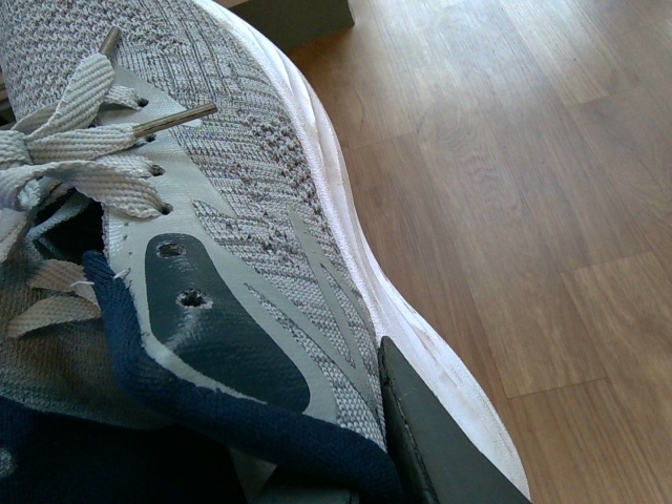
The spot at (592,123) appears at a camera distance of 23 inches.
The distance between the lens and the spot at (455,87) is 26 inches.
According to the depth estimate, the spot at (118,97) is 4 inches from the camera.
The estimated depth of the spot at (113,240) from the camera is 3 inches.
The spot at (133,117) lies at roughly 4 inches from the camera.
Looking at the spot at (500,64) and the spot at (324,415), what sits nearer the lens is the spot at (324,415).
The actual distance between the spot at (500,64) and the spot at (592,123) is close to 7 inches.
